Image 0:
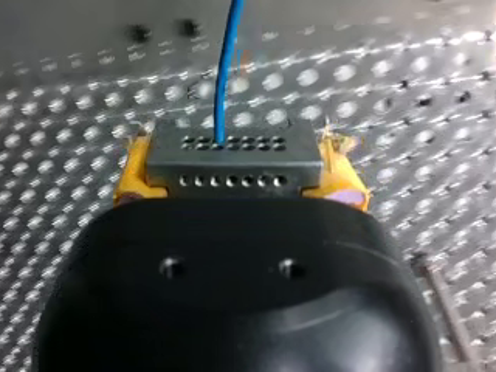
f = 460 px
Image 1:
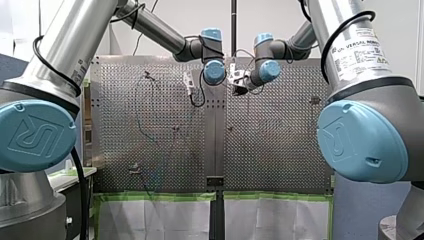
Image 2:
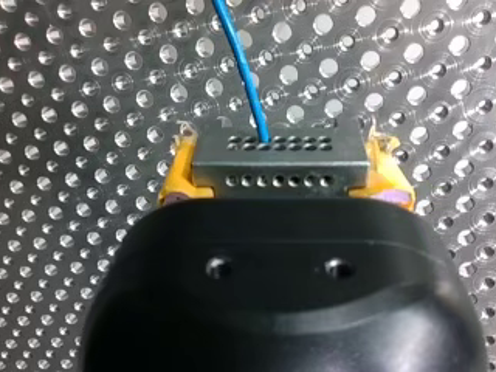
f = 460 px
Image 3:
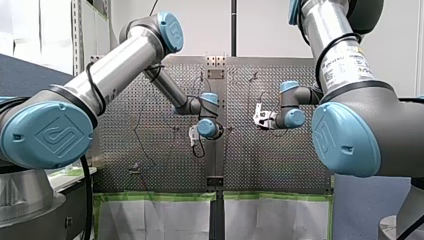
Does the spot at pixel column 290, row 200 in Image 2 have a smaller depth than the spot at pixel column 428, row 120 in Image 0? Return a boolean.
true
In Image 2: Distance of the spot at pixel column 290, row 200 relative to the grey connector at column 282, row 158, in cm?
approx. 3.5 cm
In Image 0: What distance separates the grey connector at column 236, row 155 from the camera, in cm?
approx. 12.6 cm
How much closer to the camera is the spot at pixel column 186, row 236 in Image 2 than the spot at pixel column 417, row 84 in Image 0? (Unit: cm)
17.6 cm
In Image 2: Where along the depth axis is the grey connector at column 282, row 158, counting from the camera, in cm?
approx. 12.5 cm
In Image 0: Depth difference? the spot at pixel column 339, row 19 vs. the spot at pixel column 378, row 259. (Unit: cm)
approx. 17.3 cm
